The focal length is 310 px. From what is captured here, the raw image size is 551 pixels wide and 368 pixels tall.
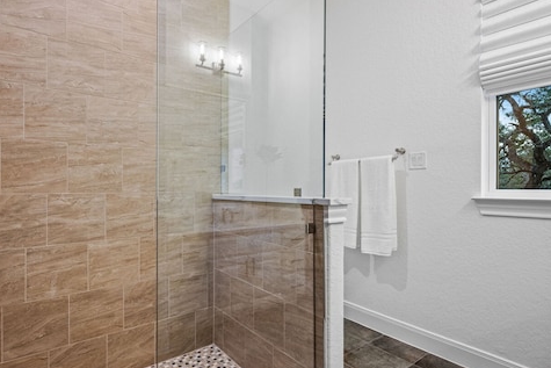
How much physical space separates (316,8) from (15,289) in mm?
1956

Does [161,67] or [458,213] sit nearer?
[161,67]

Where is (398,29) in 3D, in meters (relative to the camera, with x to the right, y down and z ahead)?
(0.84, -1.06, 2.14)

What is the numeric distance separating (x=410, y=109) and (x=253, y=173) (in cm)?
121

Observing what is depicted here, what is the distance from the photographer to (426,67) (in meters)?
1.99

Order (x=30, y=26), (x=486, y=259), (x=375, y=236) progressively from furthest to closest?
(x=375, y=236), (x=486, y=259), (x=30, y=26)

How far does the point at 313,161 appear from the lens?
1.47 meters

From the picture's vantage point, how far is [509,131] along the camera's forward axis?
5.79 ft

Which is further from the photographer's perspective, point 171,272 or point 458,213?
point 458,213

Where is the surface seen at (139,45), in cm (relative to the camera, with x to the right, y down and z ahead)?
(-76, -77, 170)

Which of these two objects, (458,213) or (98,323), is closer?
(98,323)

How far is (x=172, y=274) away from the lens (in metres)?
1.51

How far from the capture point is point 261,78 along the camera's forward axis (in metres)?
1.58

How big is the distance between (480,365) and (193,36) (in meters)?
2.29

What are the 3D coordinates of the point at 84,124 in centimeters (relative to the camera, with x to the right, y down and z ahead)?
(-97, -30, 153)

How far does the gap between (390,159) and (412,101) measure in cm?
40

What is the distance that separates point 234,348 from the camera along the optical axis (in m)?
1.52

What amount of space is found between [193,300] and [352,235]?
1238mm

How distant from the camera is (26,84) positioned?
54.5 inches

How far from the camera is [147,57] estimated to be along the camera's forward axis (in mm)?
1727

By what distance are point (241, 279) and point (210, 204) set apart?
400 mm

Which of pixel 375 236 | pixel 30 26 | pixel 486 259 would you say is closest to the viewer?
pixel 30 26

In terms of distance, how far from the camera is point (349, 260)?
242cm
